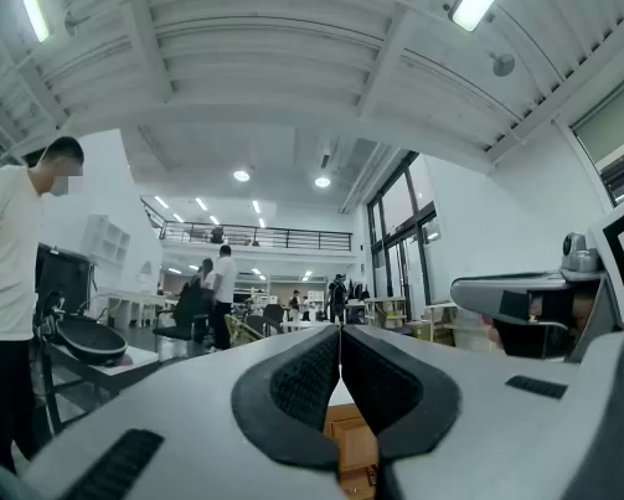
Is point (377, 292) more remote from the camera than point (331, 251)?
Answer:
no
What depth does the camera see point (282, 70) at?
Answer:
It's about 3.7 feet away.
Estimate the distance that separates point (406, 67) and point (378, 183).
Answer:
Best guess: 14.8 feet.
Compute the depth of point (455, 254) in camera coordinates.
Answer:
8.1 feet, roughly.
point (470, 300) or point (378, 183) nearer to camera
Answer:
It looks like point (470, 300) is nearer.
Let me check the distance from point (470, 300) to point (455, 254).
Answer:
Approximately 10.4 feet.
